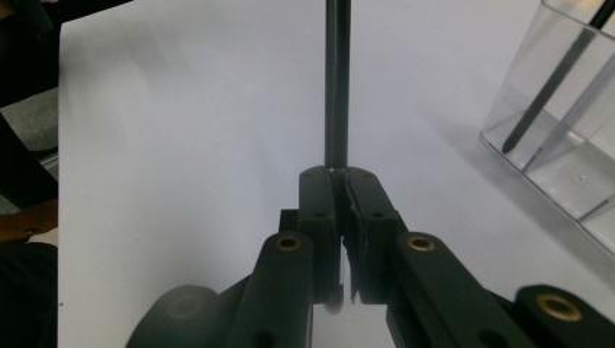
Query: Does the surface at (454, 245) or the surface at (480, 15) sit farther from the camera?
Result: surface at (480, 15)
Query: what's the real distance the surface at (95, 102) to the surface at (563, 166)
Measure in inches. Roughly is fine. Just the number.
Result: 16
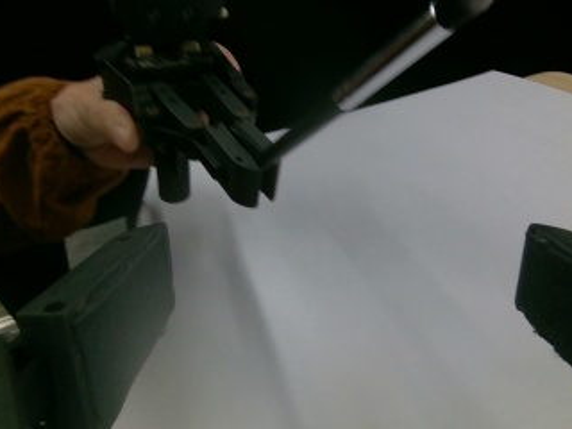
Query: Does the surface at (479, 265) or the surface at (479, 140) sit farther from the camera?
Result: surface at (479, 140)
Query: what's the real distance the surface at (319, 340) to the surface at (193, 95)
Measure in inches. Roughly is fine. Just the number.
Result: 6
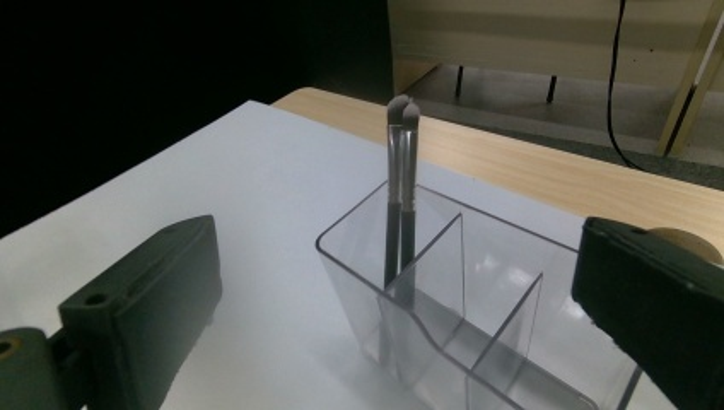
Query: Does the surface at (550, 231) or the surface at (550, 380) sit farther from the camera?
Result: surface at (550, 231)
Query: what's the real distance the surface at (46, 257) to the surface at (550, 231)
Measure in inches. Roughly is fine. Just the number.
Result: 19
